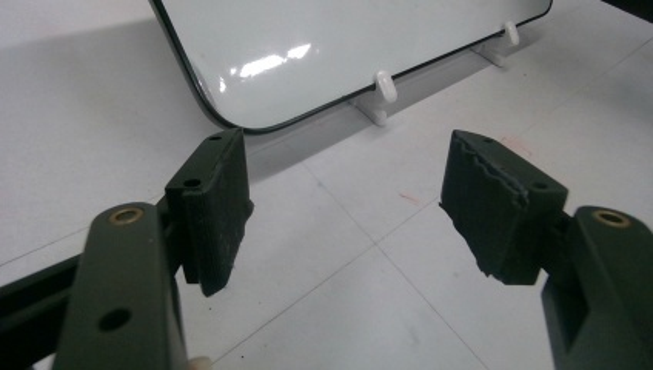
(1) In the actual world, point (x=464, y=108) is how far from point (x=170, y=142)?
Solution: 0.232m
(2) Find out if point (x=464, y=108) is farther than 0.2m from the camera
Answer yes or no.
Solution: Yes
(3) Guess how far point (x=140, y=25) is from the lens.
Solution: 0.283m
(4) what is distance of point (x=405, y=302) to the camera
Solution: 0.174m
